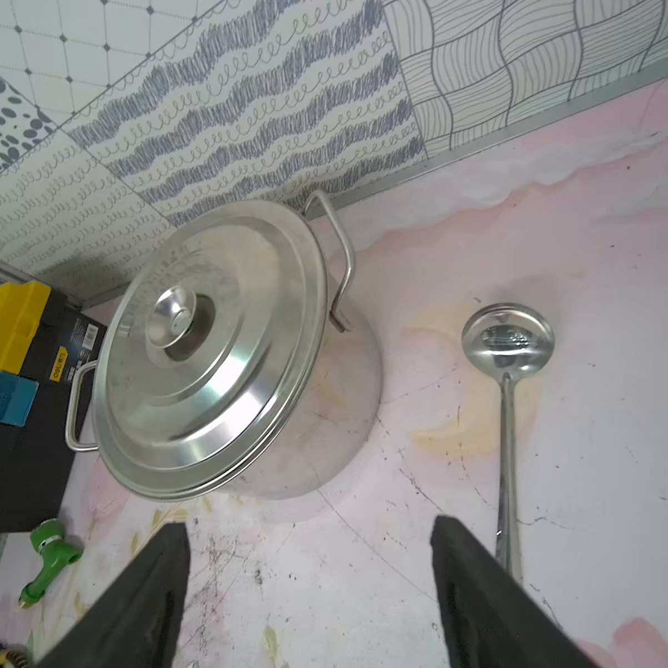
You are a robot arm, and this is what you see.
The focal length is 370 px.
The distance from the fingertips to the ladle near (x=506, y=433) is 12in.
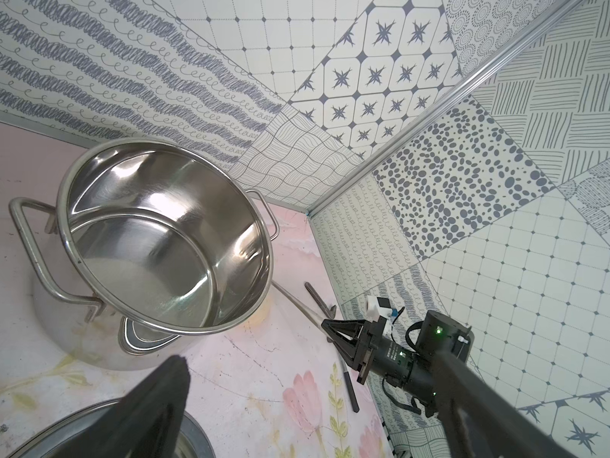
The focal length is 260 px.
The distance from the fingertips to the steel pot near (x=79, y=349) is 14in.
